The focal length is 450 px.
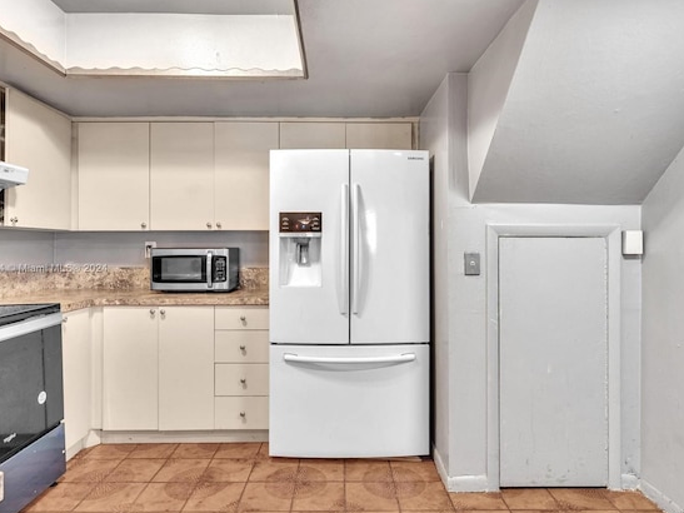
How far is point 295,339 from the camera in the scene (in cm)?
242

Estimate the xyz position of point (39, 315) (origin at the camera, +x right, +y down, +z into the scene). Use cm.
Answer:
(-141, 28, 209)

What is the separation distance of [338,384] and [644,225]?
1.73 m

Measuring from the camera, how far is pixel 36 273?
9.99 feet

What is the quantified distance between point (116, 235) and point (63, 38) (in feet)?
4.59

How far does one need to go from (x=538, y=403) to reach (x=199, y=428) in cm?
193

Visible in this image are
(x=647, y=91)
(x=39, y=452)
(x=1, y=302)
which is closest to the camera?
(x=647, y=91)

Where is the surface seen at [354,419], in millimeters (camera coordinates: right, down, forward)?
(69, 892, 2410)

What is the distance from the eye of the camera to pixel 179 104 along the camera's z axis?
9.03ft

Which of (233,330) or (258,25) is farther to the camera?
(233,330)

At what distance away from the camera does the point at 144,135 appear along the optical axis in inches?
118

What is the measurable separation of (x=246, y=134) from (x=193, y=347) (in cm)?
142

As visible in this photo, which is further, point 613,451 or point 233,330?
point 233,330

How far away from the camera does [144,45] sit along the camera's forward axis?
226cm

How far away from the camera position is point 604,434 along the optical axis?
2.14m

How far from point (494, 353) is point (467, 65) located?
4.54 feet

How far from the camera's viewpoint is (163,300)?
2.68 metres

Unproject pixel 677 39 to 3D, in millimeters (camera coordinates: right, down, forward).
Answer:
(1183, -764, 1581)

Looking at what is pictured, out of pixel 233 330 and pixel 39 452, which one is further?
pixel 233 330

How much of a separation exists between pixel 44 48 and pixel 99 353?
165 cm

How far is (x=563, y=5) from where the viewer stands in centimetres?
152

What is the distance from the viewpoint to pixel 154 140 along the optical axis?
2996mm

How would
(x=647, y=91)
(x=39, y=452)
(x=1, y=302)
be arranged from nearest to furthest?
(x=647, y=91) < (x=39, y=452) < (x=1, y=302)
